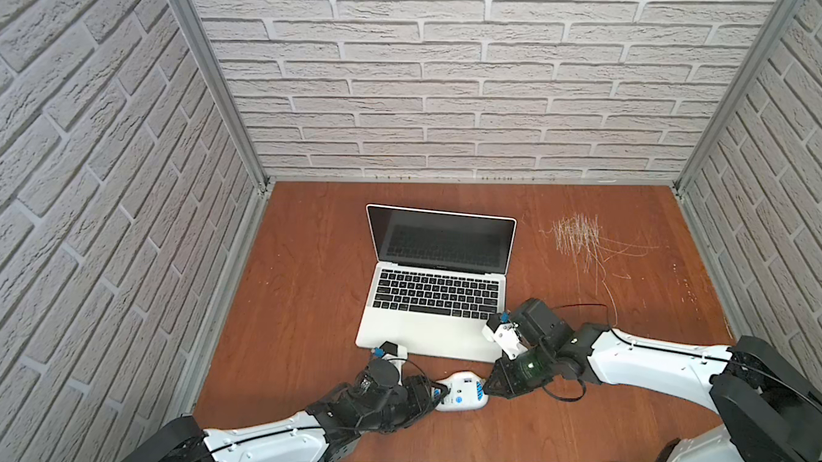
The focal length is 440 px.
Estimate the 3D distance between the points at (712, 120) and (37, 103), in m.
1.297
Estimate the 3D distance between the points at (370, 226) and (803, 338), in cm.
87.5
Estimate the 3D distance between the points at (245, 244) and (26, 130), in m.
0.606
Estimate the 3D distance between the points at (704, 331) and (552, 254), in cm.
36.1
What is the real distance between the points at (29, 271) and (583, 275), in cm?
98.3
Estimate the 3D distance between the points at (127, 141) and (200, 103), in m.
0.267
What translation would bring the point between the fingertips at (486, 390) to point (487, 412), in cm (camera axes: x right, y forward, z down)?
0.3, 0.7, 4.4
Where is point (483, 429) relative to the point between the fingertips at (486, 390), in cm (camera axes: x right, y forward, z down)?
-0.5, -0.9, 6.9
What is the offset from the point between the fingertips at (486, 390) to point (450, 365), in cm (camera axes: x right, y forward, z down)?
-6.7, 6.8, -2.7
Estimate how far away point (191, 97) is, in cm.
94.5
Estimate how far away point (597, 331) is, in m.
0.650
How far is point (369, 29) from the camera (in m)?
0.936
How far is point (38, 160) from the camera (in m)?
0.581
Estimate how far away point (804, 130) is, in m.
0.845
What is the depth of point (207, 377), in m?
0.898
